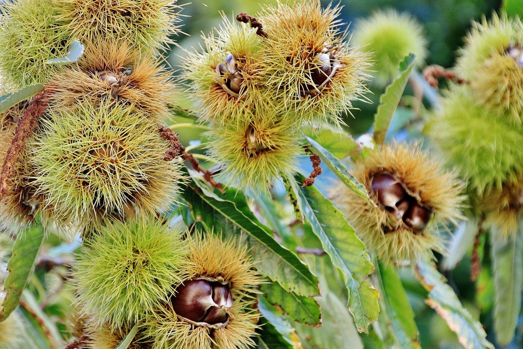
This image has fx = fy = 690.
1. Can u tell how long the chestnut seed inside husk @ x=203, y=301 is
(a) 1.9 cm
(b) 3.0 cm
(b) 3.0 cm
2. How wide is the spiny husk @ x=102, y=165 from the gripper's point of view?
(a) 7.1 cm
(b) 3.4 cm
(a) 7.1 cm
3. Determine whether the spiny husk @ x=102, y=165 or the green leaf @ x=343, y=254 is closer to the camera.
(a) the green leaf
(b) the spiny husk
(b) the spiny husk
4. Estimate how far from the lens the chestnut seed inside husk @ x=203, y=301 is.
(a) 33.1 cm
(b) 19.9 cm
(a) 33.1 cm
